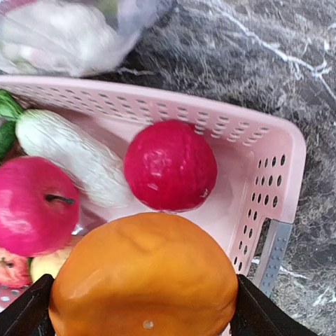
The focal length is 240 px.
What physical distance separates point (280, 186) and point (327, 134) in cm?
12.9

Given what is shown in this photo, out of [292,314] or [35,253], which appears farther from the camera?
[292,314]

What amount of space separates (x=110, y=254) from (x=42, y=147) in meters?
0.15

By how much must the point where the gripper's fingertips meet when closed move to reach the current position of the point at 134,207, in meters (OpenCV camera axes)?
(-0.022, -0.015, 0.130)

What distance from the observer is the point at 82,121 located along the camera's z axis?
234 mm

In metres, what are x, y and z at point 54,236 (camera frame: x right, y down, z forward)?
(-0.076, 0.047, 0.145)

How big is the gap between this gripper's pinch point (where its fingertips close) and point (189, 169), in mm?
88

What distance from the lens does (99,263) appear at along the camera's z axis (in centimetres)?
7.3

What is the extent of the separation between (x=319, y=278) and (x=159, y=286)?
238mm

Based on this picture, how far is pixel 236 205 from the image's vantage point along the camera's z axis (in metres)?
0.22

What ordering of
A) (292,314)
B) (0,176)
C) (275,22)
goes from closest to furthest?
(0,176) → (292,314) → (275,22)

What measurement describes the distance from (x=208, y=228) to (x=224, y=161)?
6.5cm

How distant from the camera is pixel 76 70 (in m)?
0.17

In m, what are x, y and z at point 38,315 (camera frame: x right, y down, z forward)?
(-0.047, 0.056, 0.069)

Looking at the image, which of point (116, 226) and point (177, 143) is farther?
point (177, 143)

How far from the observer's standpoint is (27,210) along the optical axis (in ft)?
0.43

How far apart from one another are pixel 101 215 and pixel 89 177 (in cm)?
5.8

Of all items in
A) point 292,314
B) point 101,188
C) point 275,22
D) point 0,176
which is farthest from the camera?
point 275,22

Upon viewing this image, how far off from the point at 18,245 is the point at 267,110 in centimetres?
25.0

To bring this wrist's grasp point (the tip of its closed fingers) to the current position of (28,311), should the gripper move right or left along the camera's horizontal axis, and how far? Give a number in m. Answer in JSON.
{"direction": "left", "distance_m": 0.036}

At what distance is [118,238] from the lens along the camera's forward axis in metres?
0.08

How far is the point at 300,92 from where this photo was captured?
22.7 centimetres

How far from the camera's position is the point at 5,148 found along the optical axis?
202mm

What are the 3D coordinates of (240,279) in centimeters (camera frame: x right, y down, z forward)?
(3.1, 4.6, 8.9)

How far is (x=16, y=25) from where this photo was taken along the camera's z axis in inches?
5.59

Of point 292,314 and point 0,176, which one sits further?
point 292,314

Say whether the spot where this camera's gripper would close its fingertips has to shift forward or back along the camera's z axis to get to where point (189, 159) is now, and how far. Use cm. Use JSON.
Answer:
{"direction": "forward", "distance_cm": 6.7}
